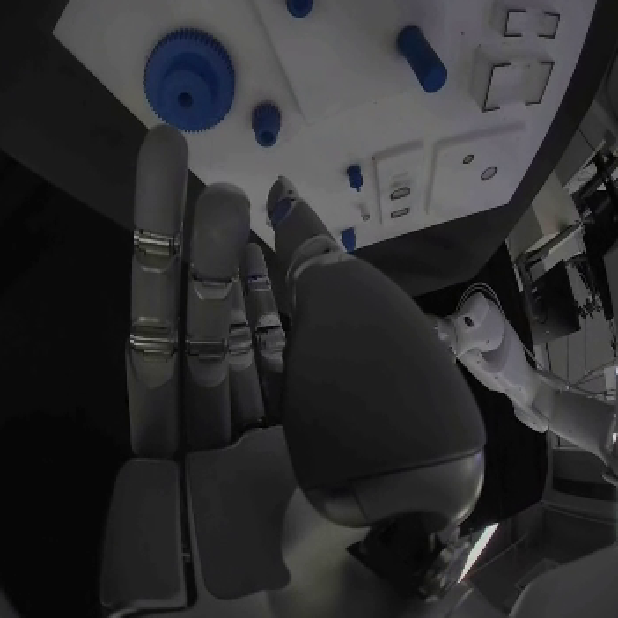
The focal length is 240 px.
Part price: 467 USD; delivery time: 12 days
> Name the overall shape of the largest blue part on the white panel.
Round, with a toothed edge
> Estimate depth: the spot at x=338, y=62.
From the lens, the spot at x=338, y=62 is about 11.6 centimeters away.
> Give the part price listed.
467 USD
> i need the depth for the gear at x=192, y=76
The gear at x=192, y=76 sits 10.2 centimeters from the camera.
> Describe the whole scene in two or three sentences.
A grey robotic hand with jointed fingers reaches toward a white board holding several blue parts, including a large toothed gear and some pegs. The board also has some outlined rectangular and round features and rests on a dark surface. A white robotic arm and some equipment are visible in the background on the right.
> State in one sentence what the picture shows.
The picture shows a grey robotic hand in front of a white board with blue gears and pegs on it.
